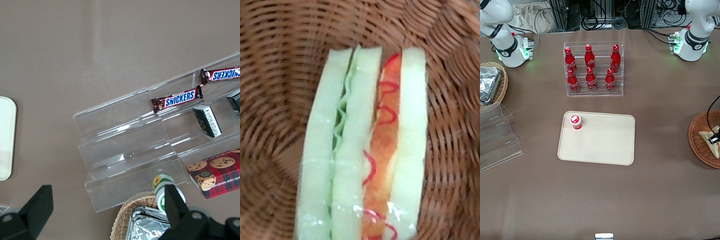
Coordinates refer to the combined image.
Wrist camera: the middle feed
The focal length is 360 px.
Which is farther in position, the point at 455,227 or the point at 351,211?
the point at 455,227

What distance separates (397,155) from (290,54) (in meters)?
0.128

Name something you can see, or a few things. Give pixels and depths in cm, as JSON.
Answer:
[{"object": "sandwich", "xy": [369, 165], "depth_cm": 13.1}]

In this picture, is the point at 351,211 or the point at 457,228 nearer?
the point at 351,211

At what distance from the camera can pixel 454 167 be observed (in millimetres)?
230

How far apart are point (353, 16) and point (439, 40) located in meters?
0.054

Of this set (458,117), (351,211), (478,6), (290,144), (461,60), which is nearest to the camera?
(351,211)

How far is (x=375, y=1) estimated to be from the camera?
0.696 feet

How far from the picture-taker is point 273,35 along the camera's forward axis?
233 millimetres

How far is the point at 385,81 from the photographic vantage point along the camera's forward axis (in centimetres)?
14.2

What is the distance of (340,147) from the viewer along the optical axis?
0.134 m

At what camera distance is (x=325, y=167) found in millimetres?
133

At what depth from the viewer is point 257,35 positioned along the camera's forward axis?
0.767 ft

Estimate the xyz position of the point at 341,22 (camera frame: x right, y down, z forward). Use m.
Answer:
(-0.011, -0.060, 0.222)

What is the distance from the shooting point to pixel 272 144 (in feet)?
0.817

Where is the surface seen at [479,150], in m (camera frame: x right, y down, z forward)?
(0.074, 0.019, 0.219)

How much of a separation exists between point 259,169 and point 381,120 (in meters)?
0.141

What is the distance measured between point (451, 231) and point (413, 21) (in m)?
0.136
